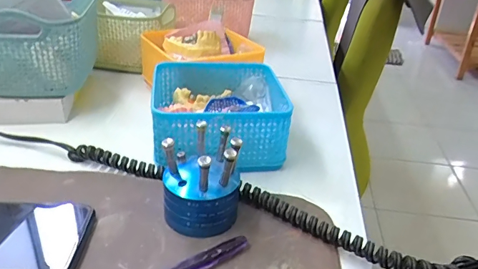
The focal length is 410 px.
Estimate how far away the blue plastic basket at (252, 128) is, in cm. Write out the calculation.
Edges: (150, 109), (293, 109)
Physical size ≈ 14.8 cm
Size in the image = 293 - 150 = 143 px
Depth = focal length × physical size / size in the image = 410 × 14.8 / 143 = 42.4 cm
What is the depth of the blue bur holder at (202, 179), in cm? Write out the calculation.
Edges: (200, 121), (200, 238)
Physical size ≈ 8.9 cm
Size in the image = 238 - 121 = 117 px
Depth = focal length × physical size / size in the image = 410 × 8.9 / 117 = 31.2 cm
